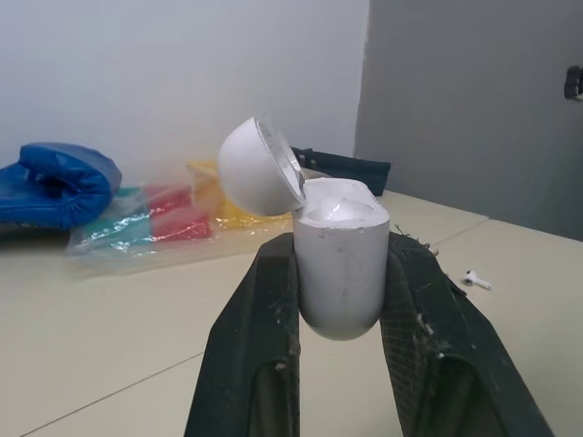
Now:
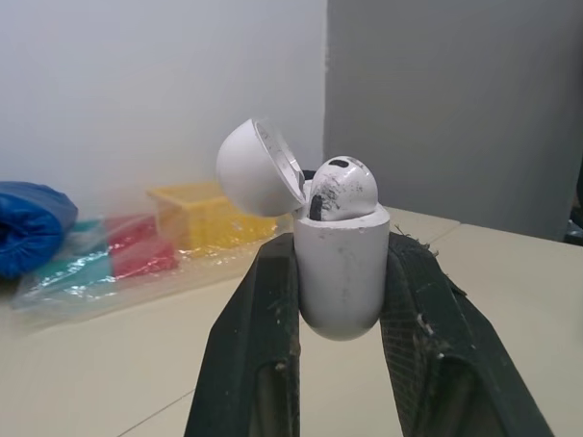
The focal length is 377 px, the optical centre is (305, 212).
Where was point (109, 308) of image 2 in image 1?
[150, 264]
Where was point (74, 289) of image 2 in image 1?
[120, 244]
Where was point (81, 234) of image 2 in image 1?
[123, 199]
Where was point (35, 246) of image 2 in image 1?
[85, 203]
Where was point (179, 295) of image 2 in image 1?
[214, 260]
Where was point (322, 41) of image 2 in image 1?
[365, 28]
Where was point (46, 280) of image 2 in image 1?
[94, 235]
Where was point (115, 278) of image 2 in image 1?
[157, 238]
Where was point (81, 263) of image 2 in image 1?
[125, 222]
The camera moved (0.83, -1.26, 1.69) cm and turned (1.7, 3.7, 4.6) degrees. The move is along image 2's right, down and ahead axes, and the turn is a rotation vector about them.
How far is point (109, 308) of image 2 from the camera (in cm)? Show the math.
In image 1: (150, 264)
Lens distortion: small
Without the rotation = (150, 264) rotated by (-1.7, -3.7, -4.6) degrees = (125, 291)
Disparity in y = 291 - 308 = -17 px
Pixels from centre = 291 - 212 = 79 px
Depth = (focal length · move down - pixels from centre · move ahead) / disparity = (377 · (-1.26) - 79 · 1.69) / (-17) = (-475.02 - 133.51) / (-17) = -608.53 / (-17) = 35.8 cm
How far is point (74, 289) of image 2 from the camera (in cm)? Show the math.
In image 1: (120, 244)
Lens distortion: small
Without the rotation = (120, 244) rotated by (-1.7, -3.7, -4.6) degrees = (92, 273)
Disparity in x = 92 - 74 = 18 px
Pixels from centre = 92 - 305 = -213 px
Depth = (focal length · move right - pixels from centre · move ahead) / disparity = (377 · 0.83 - (-213) · 1.69) / 18 = (312.91 - (-359.97)) / 18 = 672.88 / 18 = 37.4 cm
